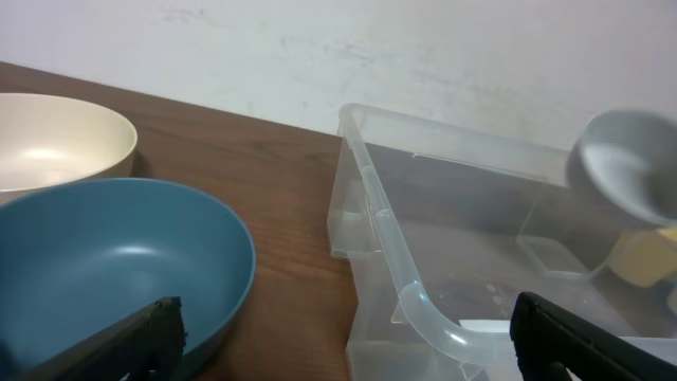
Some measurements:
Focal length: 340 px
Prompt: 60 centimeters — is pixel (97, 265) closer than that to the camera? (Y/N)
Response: Y

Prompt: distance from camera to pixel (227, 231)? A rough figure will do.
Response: 27 centimeters

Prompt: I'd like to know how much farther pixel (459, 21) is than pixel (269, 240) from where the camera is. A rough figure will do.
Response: 17 centimeters

